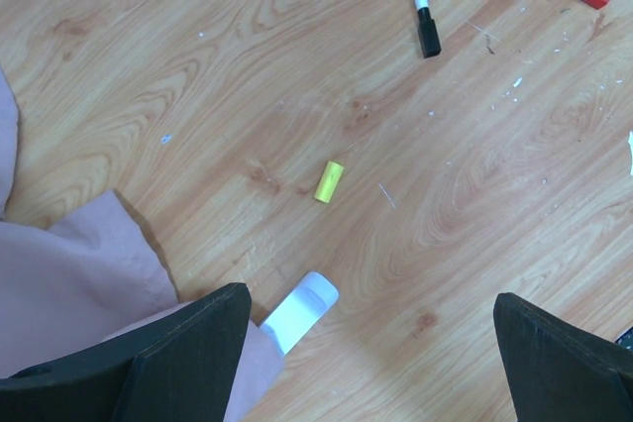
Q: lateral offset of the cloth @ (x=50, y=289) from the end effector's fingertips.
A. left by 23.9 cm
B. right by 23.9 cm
A
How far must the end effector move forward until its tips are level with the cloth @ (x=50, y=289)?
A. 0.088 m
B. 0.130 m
A
